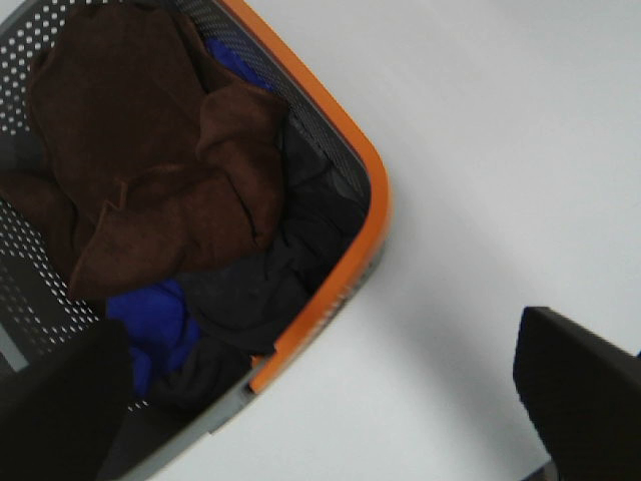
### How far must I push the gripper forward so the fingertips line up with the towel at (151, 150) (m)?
~0.337 metres

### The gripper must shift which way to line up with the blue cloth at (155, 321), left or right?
left

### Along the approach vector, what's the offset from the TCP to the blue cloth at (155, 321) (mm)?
~258 millimetres

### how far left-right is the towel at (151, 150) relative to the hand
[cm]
left by 14.5 centimetres

